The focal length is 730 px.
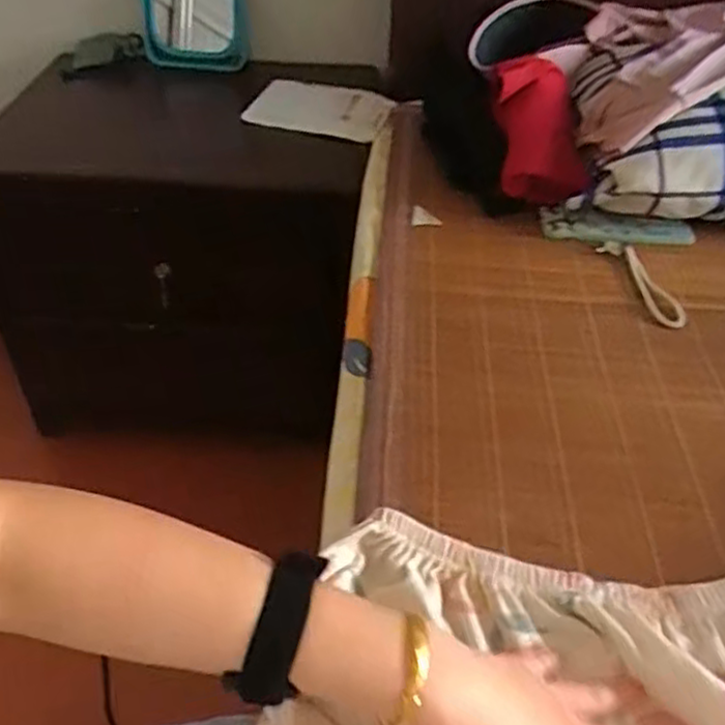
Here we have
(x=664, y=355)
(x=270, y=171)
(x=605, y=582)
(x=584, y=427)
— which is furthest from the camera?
(x=270, y=171)

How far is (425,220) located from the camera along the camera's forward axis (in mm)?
837

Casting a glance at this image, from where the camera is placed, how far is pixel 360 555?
1.603 feet

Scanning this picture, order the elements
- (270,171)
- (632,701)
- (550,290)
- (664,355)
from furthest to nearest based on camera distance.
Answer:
1. (270,171)
2. (550,290)
3. (664,355)
4. (632,701)

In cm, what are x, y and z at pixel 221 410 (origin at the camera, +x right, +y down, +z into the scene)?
(-22.6, 7.7, 117.3)

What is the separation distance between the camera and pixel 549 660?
0.438 meters

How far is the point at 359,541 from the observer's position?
0.487 m

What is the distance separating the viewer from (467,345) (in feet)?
2.214

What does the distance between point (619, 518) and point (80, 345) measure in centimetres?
80.2

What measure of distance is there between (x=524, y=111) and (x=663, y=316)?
0.965ft

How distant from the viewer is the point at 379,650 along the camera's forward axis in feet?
1.141

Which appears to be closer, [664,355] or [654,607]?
[654,607]

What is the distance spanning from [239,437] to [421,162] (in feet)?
1.759

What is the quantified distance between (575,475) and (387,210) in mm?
401

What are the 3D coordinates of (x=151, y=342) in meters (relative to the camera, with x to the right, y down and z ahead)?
(-0.307, -0.029, 1.069)

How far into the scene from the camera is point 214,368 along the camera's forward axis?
1109 mm

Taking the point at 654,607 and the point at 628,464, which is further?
the point at 628,464

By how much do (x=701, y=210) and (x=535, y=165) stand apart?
181 millimetres

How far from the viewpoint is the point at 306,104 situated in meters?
1.047

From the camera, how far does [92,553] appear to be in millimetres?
317

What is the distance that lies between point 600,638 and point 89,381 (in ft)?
2.887

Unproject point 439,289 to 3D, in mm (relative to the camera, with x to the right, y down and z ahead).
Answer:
(77, -73, 737)
